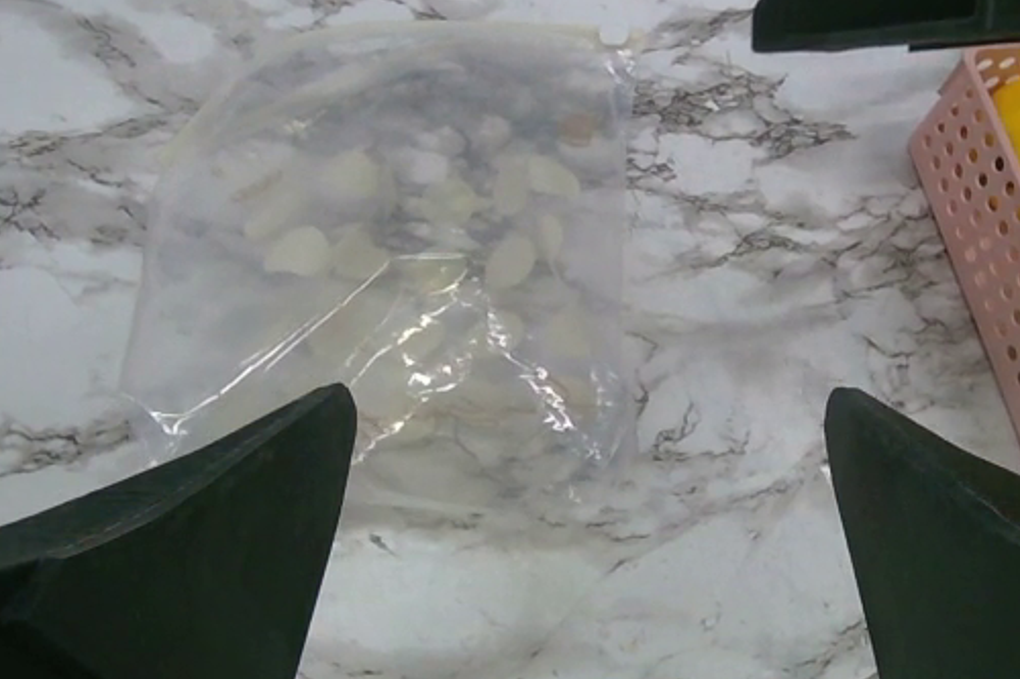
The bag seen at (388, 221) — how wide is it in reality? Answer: 9.2 inches
